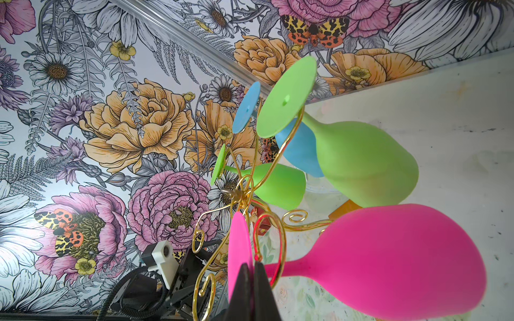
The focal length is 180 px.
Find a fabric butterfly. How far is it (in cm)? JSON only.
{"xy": [327, 34], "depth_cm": 42.1}
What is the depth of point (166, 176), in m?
0.687
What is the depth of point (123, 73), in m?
0.600
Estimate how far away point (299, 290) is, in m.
0.485
